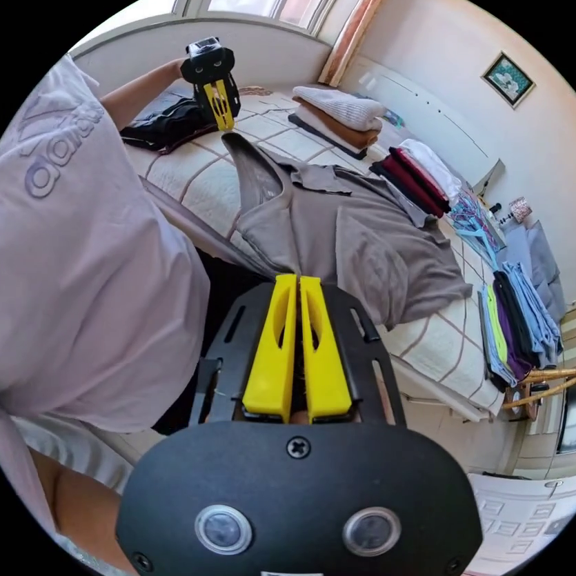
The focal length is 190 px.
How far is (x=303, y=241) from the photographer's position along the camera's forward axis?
411 mm

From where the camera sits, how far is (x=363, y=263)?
0.430 meters

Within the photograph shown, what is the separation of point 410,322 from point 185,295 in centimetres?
49.1

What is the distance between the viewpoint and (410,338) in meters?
0.421

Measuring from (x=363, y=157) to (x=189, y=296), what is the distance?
812 mm

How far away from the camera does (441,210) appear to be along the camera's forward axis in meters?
0.555

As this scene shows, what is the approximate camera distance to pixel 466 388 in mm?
401

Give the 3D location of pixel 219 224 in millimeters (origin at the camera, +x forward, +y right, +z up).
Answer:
(458, -174, 160)

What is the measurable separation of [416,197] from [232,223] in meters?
0.665

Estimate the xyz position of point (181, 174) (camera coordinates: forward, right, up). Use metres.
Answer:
(0.445, -0.297, 0.318)

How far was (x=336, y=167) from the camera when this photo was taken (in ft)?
1.812

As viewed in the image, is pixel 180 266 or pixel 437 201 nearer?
pixel 180 266

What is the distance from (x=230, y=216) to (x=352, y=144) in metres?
0.570

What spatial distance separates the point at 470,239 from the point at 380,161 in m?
0.621

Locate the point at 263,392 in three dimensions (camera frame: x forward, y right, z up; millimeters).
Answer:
(62, -9, -37)

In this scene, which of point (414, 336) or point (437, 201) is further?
point (437, 201)

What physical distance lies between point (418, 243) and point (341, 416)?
635mm

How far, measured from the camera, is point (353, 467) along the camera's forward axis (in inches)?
1.41

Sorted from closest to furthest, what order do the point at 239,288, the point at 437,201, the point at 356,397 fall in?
1. the point at 356,397
2. the point at 239,288
3. the point at 437,201

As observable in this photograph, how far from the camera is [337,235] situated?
1.403 ft

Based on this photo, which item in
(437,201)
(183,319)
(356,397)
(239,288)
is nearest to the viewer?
(356,397)

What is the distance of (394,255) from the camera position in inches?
18.49

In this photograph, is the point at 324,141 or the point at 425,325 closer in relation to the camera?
the point at 425,325
